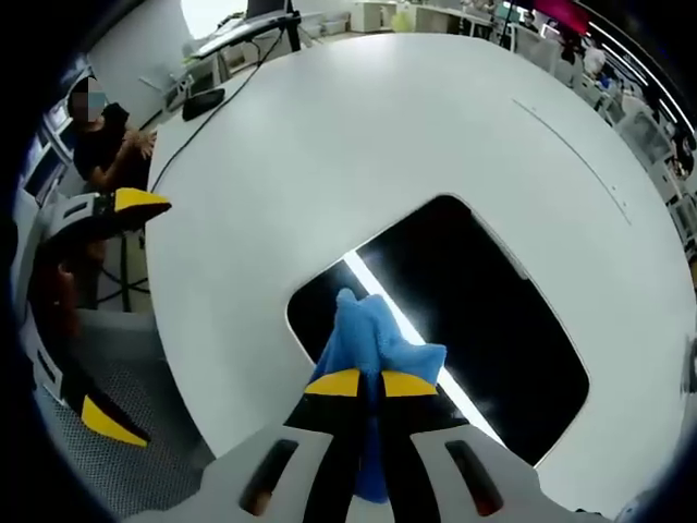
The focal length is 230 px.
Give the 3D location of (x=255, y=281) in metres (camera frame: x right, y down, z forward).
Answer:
(-0.079, 0.012, 0.158)

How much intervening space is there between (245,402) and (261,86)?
0.46 meters

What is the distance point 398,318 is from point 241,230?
145mm

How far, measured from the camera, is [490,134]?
211 millimetres

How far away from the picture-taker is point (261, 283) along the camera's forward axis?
6.19 inches

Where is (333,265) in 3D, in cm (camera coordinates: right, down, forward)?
(-1.9, 0.0, 15.5)

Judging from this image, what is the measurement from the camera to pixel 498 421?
0.358 ft

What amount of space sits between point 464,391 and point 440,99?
331 millimetres

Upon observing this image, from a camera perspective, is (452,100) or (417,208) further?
(452,100)

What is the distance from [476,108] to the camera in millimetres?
233

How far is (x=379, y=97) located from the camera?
0.24 metres

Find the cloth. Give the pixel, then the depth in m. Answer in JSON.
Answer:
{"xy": [369, 339], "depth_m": 0.113}

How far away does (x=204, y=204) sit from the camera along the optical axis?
19.0cm

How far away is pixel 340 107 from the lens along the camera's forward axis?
0.23 meters

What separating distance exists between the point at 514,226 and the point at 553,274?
0.06 meters

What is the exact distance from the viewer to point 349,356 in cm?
11.2

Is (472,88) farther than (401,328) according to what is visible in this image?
Yes

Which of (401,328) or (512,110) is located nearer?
(401,328)
